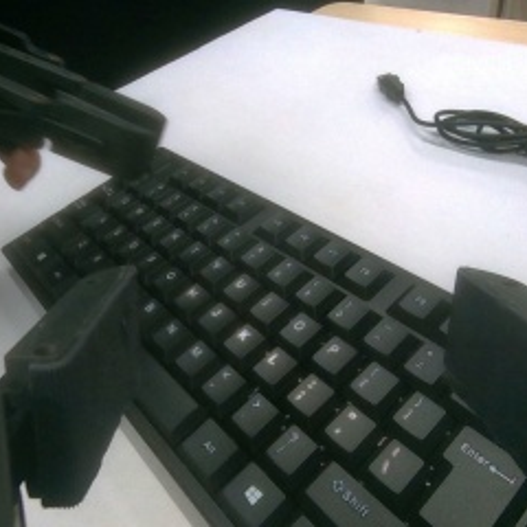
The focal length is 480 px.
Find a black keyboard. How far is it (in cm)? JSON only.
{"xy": [304, 422], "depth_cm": 17.1}
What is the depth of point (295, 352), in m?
0.193
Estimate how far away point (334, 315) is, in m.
0.199
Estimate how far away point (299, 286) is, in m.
0.218
